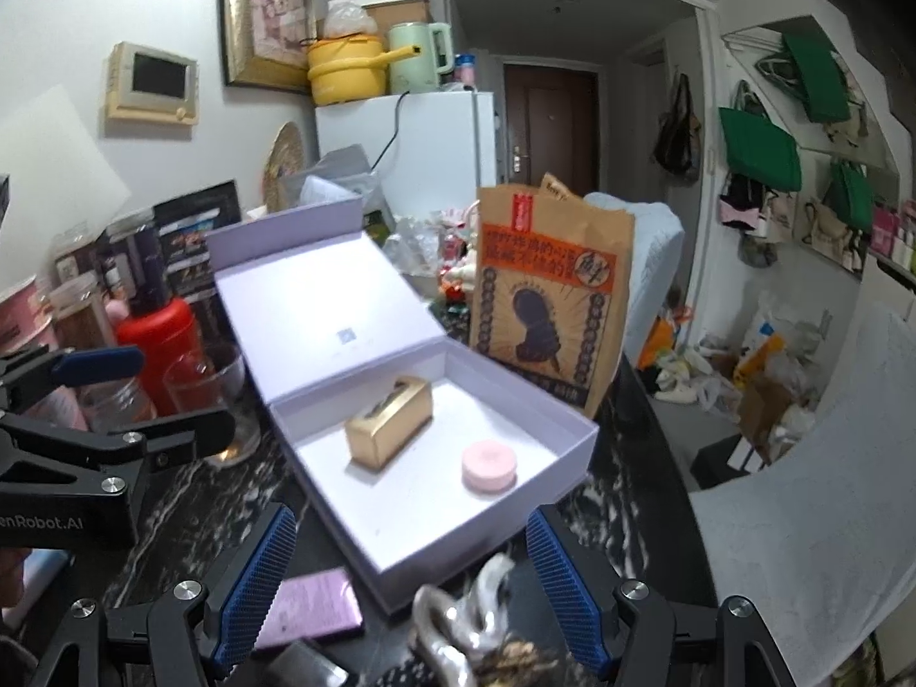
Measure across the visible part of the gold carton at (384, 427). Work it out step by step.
True size ≈ 10.9 cm
Edges: (350, 456), (432, 389)
Apparent size = √((432 - 350)² + (456 - 389)²) = 106 px
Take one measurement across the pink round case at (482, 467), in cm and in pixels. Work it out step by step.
True size ≈ 4.9 cm
Edges: (461, 467), (517, 467)
Apparent size = 517 - 461 = 56 px
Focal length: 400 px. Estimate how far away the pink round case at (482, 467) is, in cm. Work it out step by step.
Distance from the camera = focal length · true size / apparent size = 400 · 4.9 / 56 = 35.0 cm
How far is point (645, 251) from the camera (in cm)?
51.4
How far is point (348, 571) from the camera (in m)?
0.286
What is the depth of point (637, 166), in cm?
219.0
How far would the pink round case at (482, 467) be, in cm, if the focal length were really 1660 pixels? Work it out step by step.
Distance from the camera = focal length · true size / apparent size = 1660 · 4.9 / 56 = 145.3 cm
